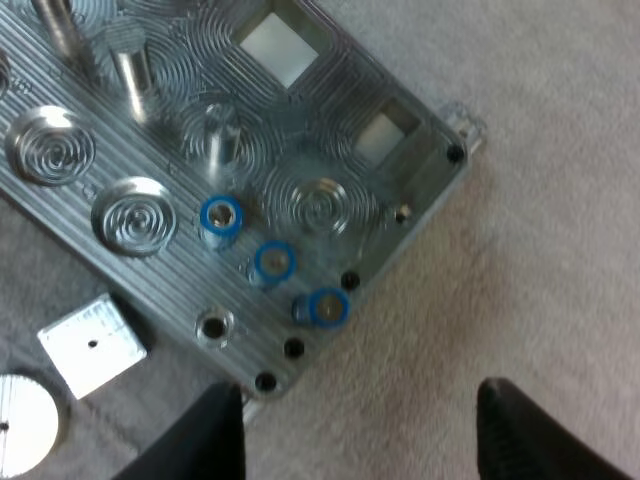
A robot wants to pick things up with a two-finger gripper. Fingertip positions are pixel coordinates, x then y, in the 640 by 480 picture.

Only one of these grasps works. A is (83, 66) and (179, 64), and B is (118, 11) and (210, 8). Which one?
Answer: A

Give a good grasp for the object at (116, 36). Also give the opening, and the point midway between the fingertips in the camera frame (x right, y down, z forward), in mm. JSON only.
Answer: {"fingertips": [[89, 71], [174, 60]], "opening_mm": 39, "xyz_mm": [-92, -87, 290]}

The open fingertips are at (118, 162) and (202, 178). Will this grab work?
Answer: No

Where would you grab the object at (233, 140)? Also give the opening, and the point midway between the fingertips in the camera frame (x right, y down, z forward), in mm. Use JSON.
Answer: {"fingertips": [[178, 134], [258, 150]], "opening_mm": 38, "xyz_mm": [-53, -52, 295]}

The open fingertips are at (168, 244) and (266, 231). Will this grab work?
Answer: No

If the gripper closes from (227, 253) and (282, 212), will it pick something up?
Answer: No

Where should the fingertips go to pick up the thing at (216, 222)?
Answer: [[185, 216], [249, 229]]

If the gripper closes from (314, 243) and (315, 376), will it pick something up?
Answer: No

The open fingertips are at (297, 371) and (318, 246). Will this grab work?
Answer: No

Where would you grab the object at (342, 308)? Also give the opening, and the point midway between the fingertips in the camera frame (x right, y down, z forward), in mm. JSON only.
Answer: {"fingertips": [[275, 351], [352, 268]], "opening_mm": 55, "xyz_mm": [-7, 29, 295]}

